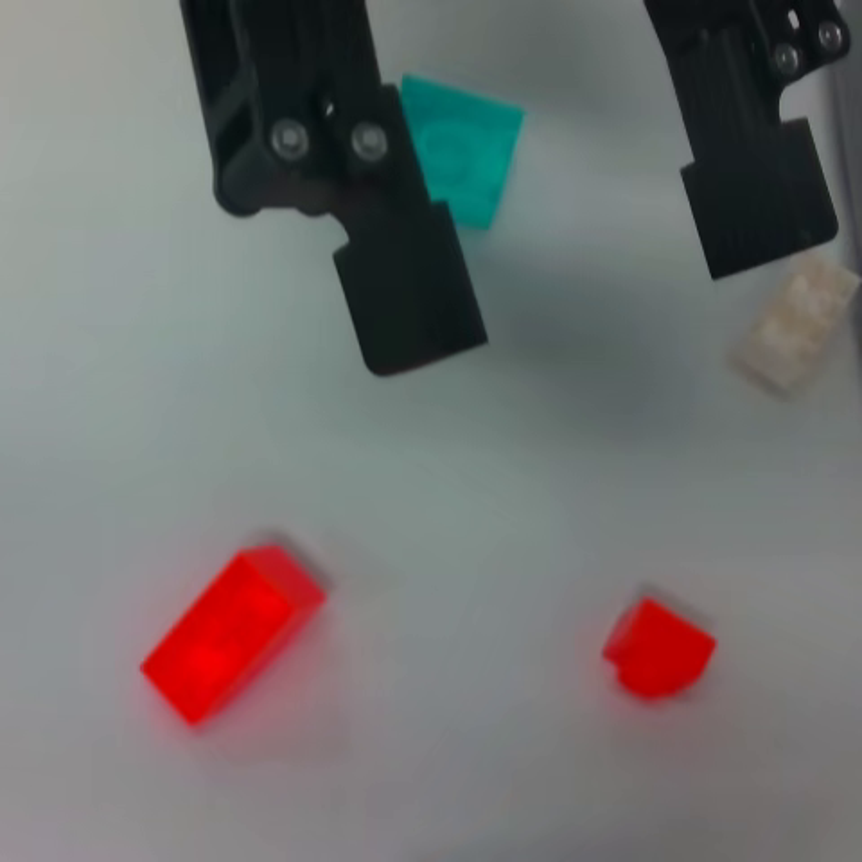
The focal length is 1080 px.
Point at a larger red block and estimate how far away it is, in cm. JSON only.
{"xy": [236, 633], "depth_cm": 20.4}
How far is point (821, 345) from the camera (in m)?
0.249
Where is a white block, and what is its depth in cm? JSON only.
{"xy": [794, 340], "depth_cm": 24.8}
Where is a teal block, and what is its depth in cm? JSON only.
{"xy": [466, 148], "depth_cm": 26.1}
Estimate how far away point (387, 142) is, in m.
0.149
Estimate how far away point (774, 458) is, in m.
0.246
